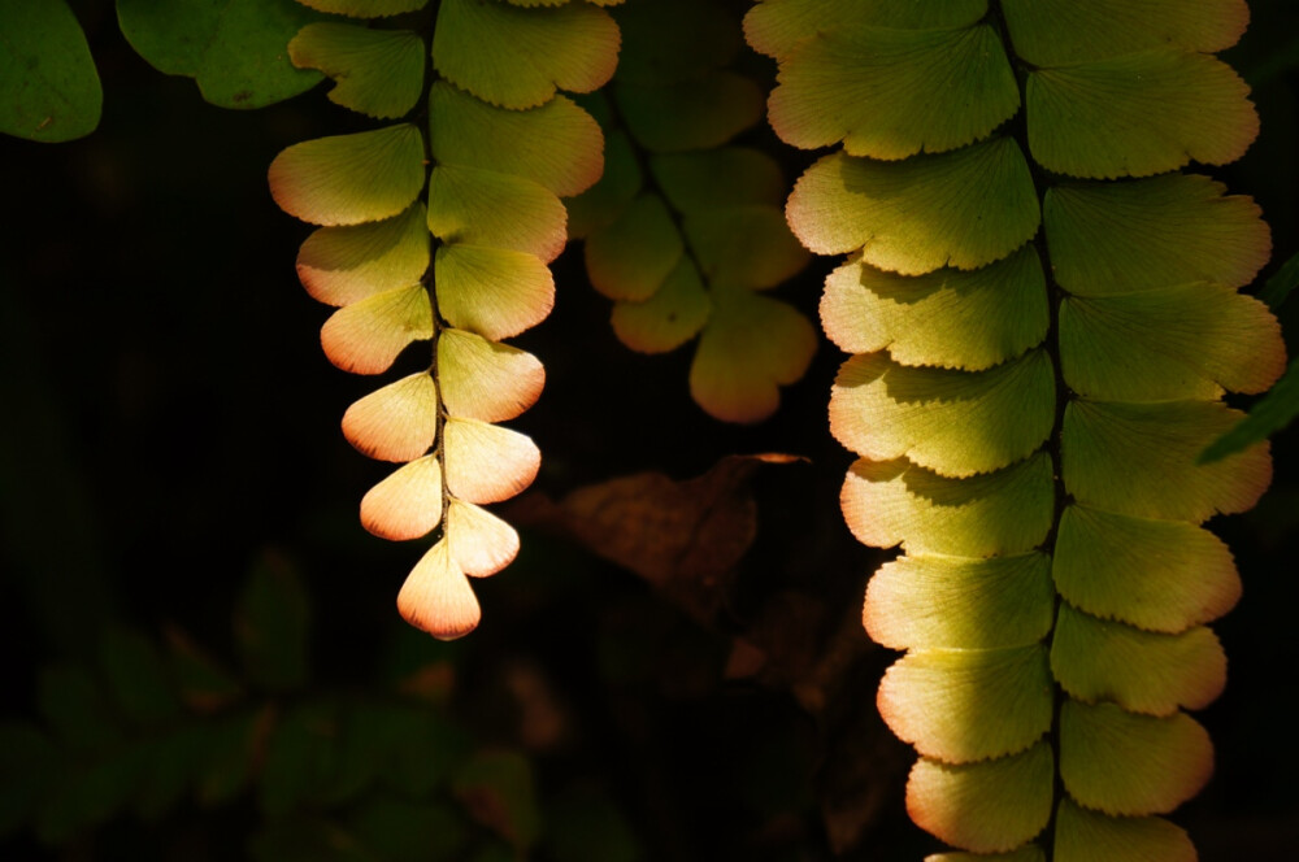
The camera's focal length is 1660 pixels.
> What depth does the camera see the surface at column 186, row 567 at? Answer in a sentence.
The surface at column 186, row 567 sits about 21.9 centimetres away.
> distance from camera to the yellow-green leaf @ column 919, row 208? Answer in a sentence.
It's 12.5 centimetres away.
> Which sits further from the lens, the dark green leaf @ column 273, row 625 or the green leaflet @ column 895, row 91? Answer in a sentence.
The more distant is the dark green leaf.
